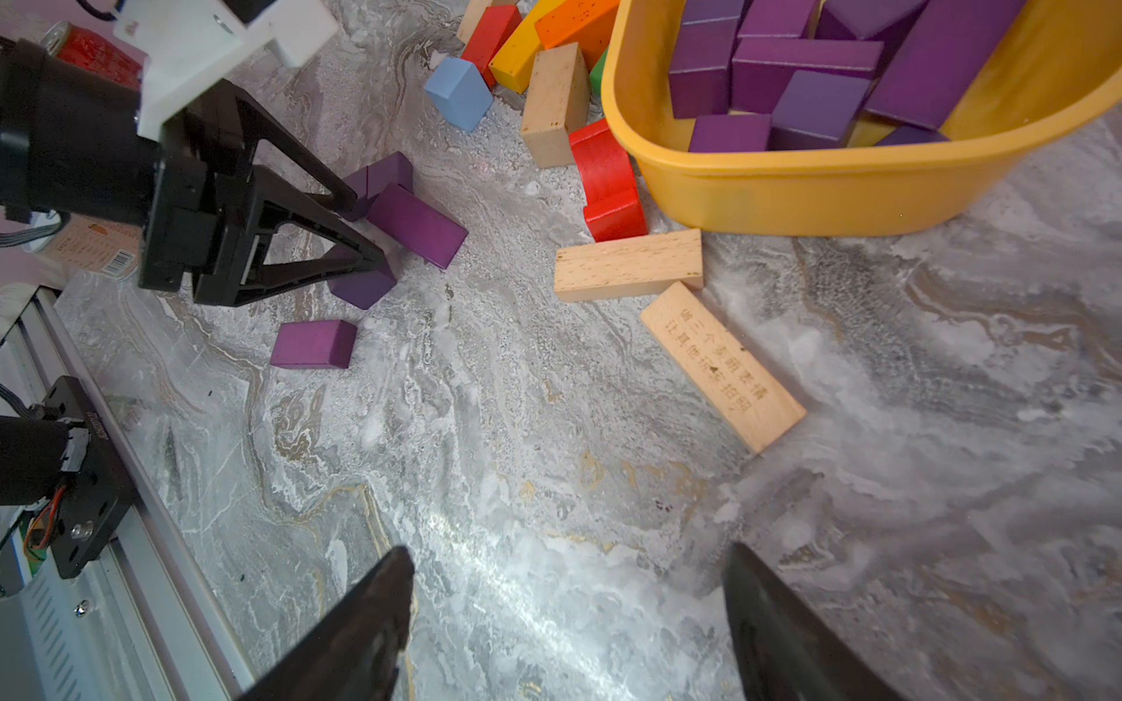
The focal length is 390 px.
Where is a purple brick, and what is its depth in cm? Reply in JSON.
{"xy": [956, 35], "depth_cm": 15.5}
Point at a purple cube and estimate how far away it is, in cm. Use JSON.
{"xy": [313, 344], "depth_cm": 26.2}
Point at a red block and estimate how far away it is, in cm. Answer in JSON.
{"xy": [497, 27], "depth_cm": 29.3}
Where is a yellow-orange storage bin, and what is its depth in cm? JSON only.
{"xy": [707, 188], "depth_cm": 15.6}
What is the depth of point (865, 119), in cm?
17.8
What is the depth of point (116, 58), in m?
0.35
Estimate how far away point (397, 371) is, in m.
0.25
